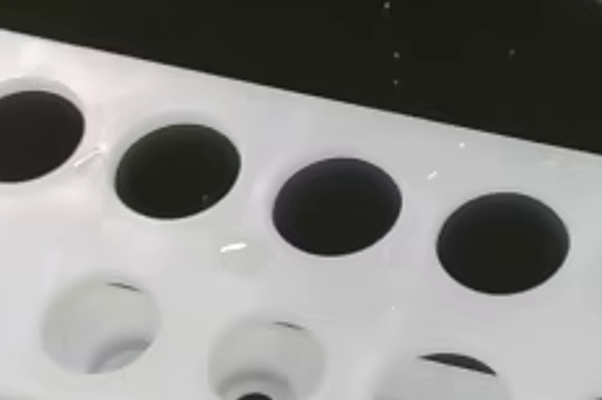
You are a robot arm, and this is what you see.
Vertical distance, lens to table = 30.1 centimetres
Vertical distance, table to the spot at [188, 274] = 8.9 centimetres
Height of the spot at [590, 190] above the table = 8.8 centimetres
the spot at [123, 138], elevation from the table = 8.8 centimetres
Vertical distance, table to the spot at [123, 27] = 0.0 centimetres
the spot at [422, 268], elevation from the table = 8.9 centimetres
